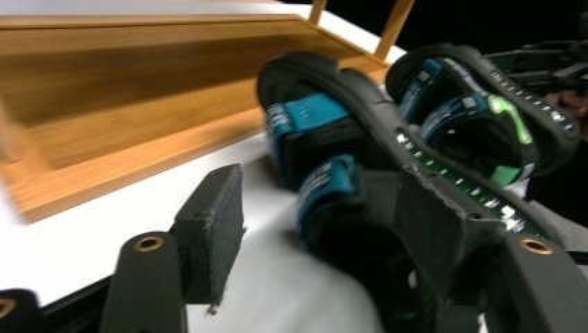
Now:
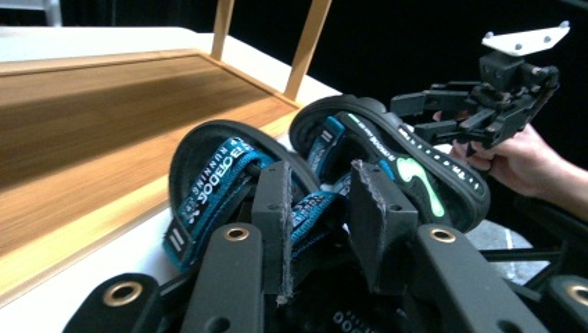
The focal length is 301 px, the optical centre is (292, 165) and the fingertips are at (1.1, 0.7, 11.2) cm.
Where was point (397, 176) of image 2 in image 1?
[487, 108]
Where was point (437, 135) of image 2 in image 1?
[528, 83]
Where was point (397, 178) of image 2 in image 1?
[487, 109]
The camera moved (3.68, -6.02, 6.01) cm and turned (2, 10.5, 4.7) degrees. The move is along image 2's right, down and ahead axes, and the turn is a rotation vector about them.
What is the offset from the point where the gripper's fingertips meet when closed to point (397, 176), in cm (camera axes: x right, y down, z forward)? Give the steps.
In image 1: (487, 108)
Lens distortion: small
With the camera's turn undone = (487, 108) rotated by (-2, -10.5, -4.7) degrees = (411, 111)
Disparity in y = 111 - 176 = -65 px
Pixels from centre = 111 - 165 = -54 px
Depth = (focal length * move down - pixels from centre * move ahead) / disparity = (301 * (-6.02) - (-54) * 6.01) / (-65) = (-1812.02 - (-324.54)) / (-65) = -1487.48 / (-65) = 22.9 cm
Right of the camera = (x - centre x) * depth / focal length = (397 - 292) * 22.9 / 301 = 8.0 cm
Down from the camera = (y - centre y) * depth / focal length = (176 - 165) * 22.9 / 301 = 0.8 cm
From the fingertips = (right, down, depth) - fingertips = (8.0, 0.8, 22.9) - (1.1, 0.7, 11.2) = (6.9, 0.1, 11.7) cm
Between the fingers? no
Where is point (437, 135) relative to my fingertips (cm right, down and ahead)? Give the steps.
In image 1: (528, 83)
Lens distortion: small
With the camera's turn undone = (528, 83) rotated by (-2, -10.5, -4.7) degrees = (442, 88)
Disparity in y = 88 - 135 = -47 px
Pixels from centre = 88 - 165 = -77 px
Depth = (focal length * move down - pixels from centre * move ahead) / disparity = (301 * (-6.02) - (-77) * 6.01) / (-47) = (-1812.02 - (-462.77)) / (-47) = -1349.25 / (-47) = 28.7 cm
Right of the camera = (x - centre x) * depth / focal length = (437 - 292) * 28.7 / 301 = 13.8 cm
Down from the camera = (y - centre y) * depth / focal length = (135 - 165) * 28.7 / 301 = -2.9 cm
From the fingertips = (right, down, depth) - fingertips = (13.8, -2.9, 28.7) - (1.1, 0.7, 11.2) = (12.7, -3.6, 17.5) cm
Between the fingers? no
